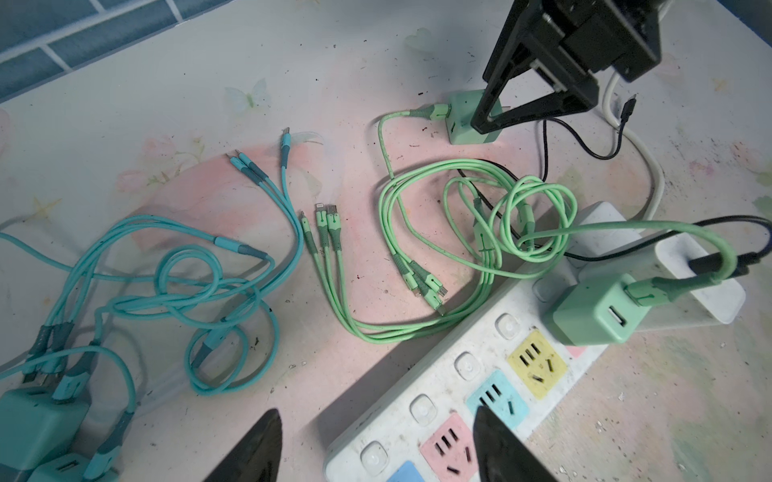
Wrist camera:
1. How should I move, left or right, to get my gripper in line with the plug at column 596, row 315?
Right.
2. How far apart sideways are the gripper tips and the power strip at column 499, row 364, and in what direction, in centimeters? Roughly is fine.
Right: 9 centimetres.
3. How far ahead of the fingertips is the plug at column 596, row 315, measured along the gripper's pointing direction, in centimeters? Roughly is fine.
7 centimetres.
